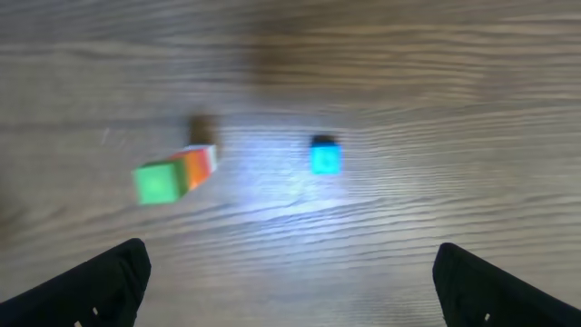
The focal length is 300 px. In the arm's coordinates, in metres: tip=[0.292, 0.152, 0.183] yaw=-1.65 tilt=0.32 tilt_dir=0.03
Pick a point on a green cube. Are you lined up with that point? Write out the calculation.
Green cube: at (156, 182)
Where the gripper would land: (299, 161)
Offset right in the image ≈ -0.094 m
Offset up in the image ≈ 0.001 m
Image right, in the arm's axes = (cos(yaw), sin(yaw)) = (cos(-1.65), sin(-1.65)) = (-0.079, -0.997)
Image up, in the arm's axes = (-sin(yaw), cos(yaw)) = (0.997, -0.079)
Move = offset right × image right + offset up × image up = -0.094 × (-0.079, -0.997) + 0.001 × (0.997, -0.079) = (0.008, 0.094) m
Target = tip + move = (0.292, 0.152) + (0.008, 0.094) = (0.300, 0.246) m
Distance to move = √(0.008² + 0.094²) = 0.094 m
Lined up (within 0.02 m)? 0.094 ≥ 0.02, so no
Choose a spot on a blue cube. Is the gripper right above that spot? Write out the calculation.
Blue cube: at (324, 156)
Where the gripper would land: (299, 161)
Offset right in the image ≈ 0.022 m
Offset up in the image ≈ 0.010 m
Image right, in the arm's axes = (cos(yaw), sin(yaw)) = (cos(-1.65), sin(-1.65)) = (-0.079, -0.997)
Image up, in the arm's axes = (-sin(yaw), cos(yaw)) = (0.997, -0.079)
Move = offset right × image right + offset up × image up = 0.022 × (-0.079, -0.997) + 0.010 × (0.997, -0.079) = (0.008, -0.023) m
Target = tip + move = (0.292, 0.152) + (0.008, -0.023) = (0.300, 0.129) m
Distance to move = √(0.008² + (-0.023)²) = 0.024 m
Lined up (within 0.02 m)? 0.024 ≥ 0.02, so no
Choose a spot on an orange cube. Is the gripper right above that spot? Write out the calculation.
Orange cube: at (194, 167)
Where the gripper would land: (299, 161)
Offset right in the image ≈ -0.083 m
Offset up in the image ≈ 0.003 m
Image right, in the arm's axes = (cos(yaw), sin(yaw)) = (cos(-1.65), sin(-1.65)) = (-0.079, -0.997)
Image up, in the arm's axes = (-sin(yaw), cos(yaw)) = (0.997, -0.079)
Move = offset right × image right + offset up × image up = -0.083 × (-0.079, -0.997) + 0.003 × (0.997, -0.079) = (0.010, 0.083) m
Target = tip + move = (0.292, 0.152) + (0.010, 0.083) = (0.302, 0.235) m
Distance to move = √(0.010² + 0.083²) = 0.084 m
Lined up (within 0.02 m)? 0.084 ≥ 0.02, so no
